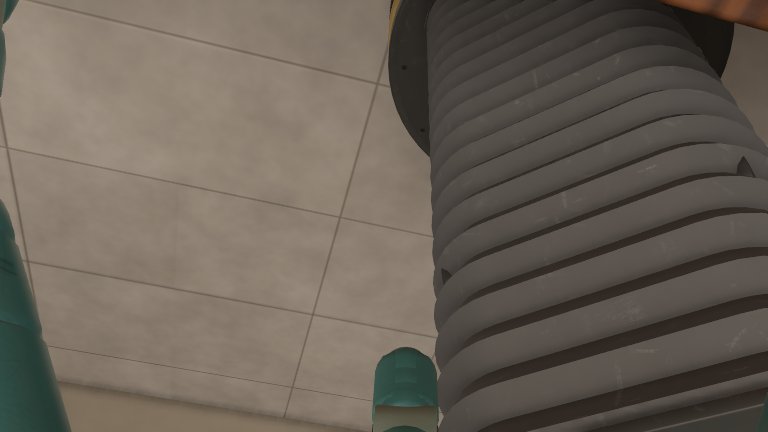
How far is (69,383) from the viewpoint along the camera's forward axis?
7.146 feet

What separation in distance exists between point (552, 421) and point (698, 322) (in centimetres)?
10.7

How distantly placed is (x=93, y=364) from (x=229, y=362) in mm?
456

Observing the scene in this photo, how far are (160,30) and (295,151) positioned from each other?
385 mm

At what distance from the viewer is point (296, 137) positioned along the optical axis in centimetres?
146.1

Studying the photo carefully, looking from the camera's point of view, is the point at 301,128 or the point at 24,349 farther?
the point at 301,128

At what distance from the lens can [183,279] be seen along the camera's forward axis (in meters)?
1.803

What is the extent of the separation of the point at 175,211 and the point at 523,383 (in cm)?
136.1

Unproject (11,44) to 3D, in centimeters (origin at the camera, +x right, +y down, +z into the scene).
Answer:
(-77.1, -35.5, 132.9)

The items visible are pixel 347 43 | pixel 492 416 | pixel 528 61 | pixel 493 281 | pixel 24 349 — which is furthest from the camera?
pixel 347 43

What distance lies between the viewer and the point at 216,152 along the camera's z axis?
58.98 inches

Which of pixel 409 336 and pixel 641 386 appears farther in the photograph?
pixel 409 336

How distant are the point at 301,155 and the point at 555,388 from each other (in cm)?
115.0

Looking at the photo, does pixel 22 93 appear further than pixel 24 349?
Yes

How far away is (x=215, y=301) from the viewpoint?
6.111ft

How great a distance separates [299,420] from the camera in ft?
7.507

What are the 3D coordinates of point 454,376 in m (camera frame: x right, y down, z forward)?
(0.053, 0.120, 0.481)

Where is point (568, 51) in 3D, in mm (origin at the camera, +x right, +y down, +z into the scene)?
(195, -174, 678)

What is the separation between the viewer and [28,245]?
1.733 metres

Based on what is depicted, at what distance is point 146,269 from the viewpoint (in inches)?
70.10

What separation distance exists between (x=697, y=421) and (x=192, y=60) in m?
1.223

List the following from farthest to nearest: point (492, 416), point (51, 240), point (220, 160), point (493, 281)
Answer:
point (51, 240) → point (220, 160) → point (493, 281) → point (492, 416)

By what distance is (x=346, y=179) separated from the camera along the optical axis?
5.047 feet
